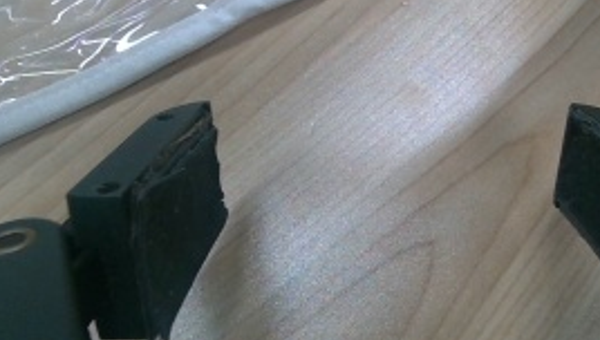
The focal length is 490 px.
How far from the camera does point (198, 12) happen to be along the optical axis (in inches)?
5.83

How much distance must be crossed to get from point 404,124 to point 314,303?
51 millimetres

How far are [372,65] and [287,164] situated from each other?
0.04 metres

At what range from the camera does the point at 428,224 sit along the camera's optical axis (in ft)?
0.38

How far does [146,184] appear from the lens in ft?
0.25

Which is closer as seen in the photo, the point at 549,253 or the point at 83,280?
the point at 83,280

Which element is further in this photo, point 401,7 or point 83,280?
point 401,7

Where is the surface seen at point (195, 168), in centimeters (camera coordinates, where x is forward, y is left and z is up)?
(9.3, 1.9, 0.0)

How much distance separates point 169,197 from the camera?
0.08 meters

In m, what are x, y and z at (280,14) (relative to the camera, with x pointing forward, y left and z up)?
(0.145, 0.005, 0.047)

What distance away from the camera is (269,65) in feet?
0.45

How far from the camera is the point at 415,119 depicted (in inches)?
4.98

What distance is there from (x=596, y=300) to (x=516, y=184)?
3.2cm

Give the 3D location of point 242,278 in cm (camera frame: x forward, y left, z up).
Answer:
(11.5, 1.3, -2.5)

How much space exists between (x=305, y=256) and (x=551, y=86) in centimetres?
8.2

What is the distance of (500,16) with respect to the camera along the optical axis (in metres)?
0.14

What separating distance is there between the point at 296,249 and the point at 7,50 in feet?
0.34

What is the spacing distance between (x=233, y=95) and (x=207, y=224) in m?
0.05

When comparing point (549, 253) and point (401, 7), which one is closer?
point (549, 253)

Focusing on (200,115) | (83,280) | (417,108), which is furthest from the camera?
(417,108)

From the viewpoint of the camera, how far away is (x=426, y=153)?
0.12 metres

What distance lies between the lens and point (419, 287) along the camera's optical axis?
11.0 cm

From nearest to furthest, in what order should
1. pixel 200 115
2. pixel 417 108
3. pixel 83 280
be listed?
pixel 83 280, pixel 200 115, pixel 417 108
